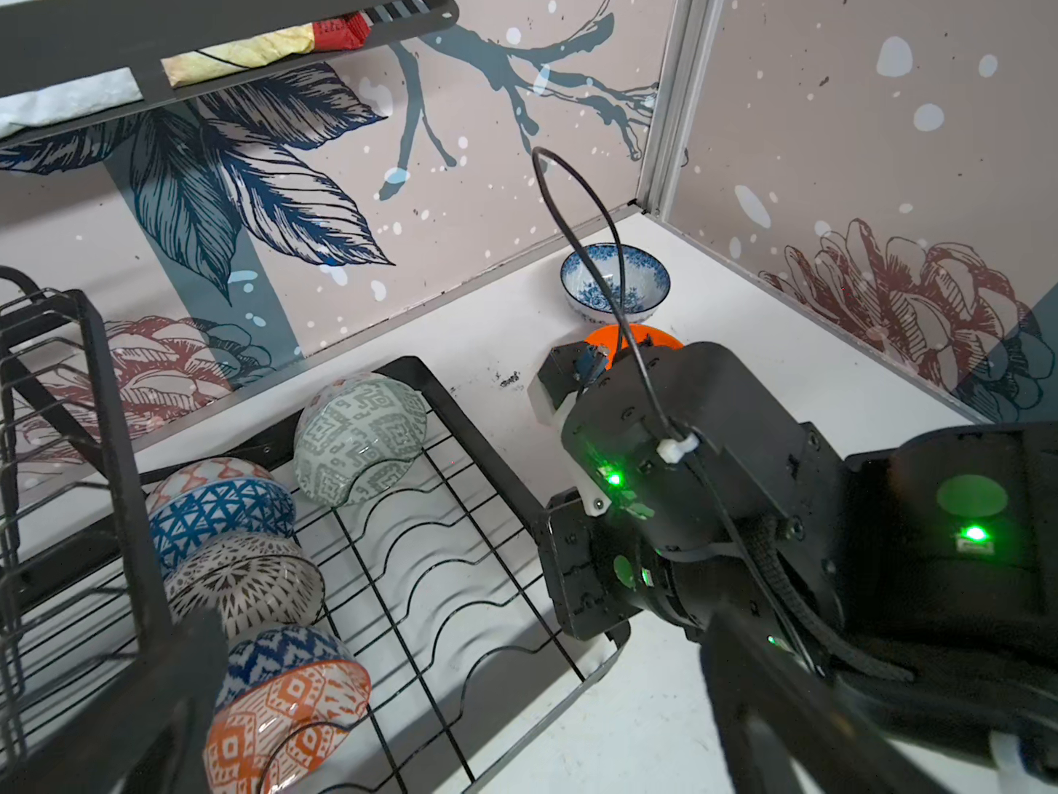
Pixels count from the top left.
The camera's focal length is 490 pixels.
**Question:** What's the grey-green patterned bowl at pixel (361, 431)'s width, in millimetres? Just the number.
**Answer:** 108

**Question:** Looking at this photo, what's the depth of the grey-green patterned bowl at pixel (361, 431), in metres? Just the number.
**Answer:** 0.409

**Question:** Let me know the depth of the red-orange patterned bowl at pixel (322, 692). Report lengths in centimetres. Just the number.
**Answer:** 27.4

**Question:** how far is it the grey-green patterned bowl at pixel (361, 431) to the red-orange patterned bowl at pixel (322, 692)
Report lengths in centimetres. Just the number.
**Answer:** 17.7

